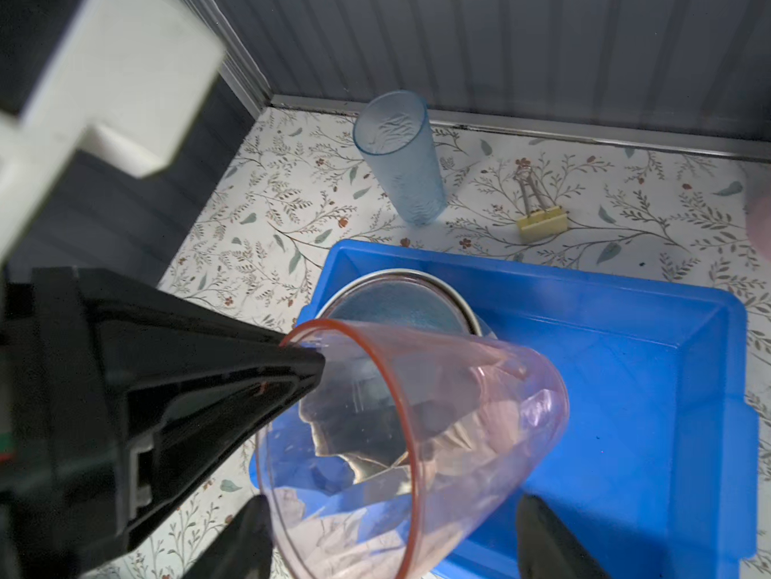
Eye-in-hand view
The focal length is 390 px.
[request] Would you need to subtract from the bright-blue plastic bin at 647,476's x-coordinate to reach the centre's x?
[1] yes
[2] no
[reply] 1
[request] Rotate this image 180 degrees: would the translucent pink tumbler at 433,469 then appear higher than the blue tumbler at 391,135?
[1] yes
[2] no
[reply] 1
